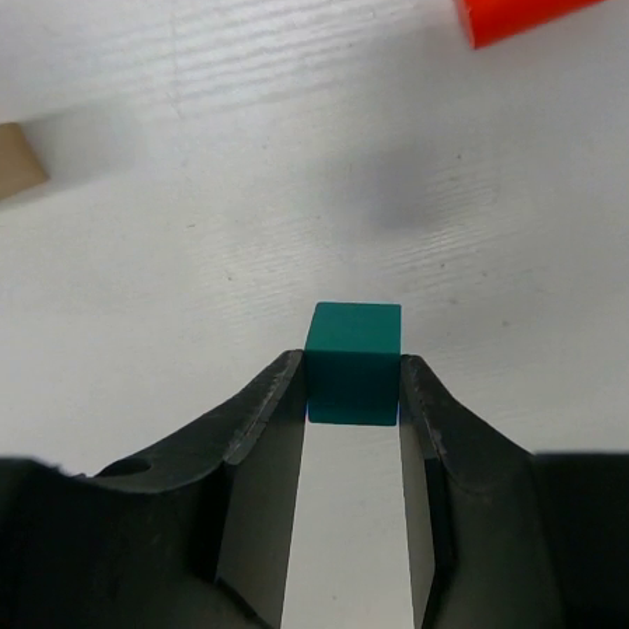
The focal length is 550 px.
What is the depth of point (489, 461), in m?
0.076
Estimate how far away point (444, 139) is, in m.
0.214
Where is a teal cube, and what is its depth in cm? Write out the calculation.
Location: (353, 348)
Edge pixels: (350, 424), (354, 305)
Size in the image = sqrt((354 - 350)^2 + (424 - 305)^2) = 119 px
Real size ≈ 3.3 cm
Distance = focal length * real size / size in the image = 550 * 3.3 / 119 = 15.3 cm
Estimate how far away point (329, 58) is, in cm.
20.3
